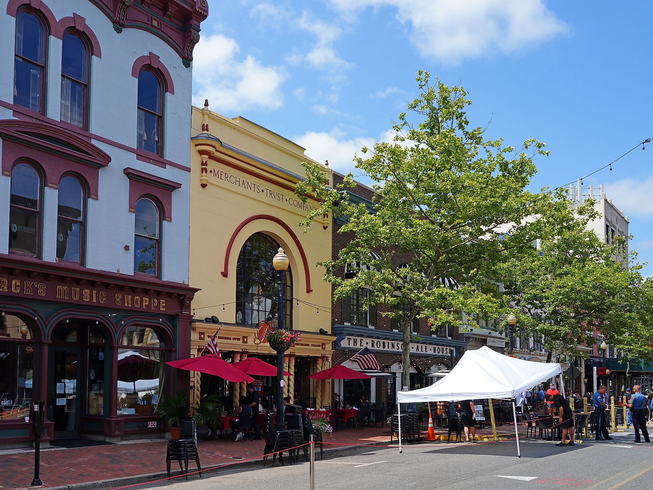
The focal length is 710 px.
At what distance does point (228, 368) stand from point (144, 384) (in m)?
2.74

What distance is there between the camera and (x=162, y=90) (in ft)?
70.7

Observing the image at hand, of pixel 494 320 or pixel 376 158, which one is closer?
pixel 376 158

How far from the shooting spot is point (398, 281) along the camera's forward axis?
83.5 ft

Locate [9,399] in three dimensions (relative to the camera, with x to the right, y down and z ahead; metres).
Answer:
(-7.44, 3.62, 16.37)

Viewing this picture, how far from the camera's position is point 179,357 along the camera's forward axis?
20747mm

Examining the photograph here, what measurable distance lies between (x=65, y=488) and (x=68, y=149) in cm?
913

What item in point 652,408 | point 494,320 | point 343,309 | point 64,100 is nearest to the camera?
point 64,100

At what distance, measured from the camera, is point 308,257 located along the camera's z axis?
2731 centimetres

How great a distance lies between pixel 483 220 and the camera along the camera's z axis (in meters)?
24.2

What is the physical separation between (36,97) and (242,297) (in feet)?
32.0

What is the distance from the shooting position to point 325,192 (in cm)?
2488

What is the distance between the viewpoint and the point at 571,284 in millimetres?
33027

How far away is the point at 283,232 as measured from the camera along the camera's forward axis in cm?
2624

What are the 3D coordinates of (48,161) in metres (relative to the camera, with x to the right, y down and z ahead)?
(-7.00, -2.11, 17.63)

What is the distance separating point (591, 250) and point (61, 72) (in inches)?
1124

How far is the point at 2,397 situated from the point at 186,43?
1202 centimetres

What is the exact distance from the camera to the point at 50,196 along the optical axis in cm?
1766

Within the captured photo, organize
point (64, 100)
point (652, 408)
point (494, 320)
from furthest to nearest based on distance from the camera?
point (494, 320) > point (652, 408) > point (64, 100)

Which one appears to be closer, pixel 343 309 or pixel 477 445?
pixel 477 445

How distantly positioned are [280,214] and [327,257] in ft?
11.0

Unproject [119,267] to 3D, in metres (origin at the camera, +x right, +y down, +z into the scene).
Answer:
(-5.69, 0.61, 19.37)
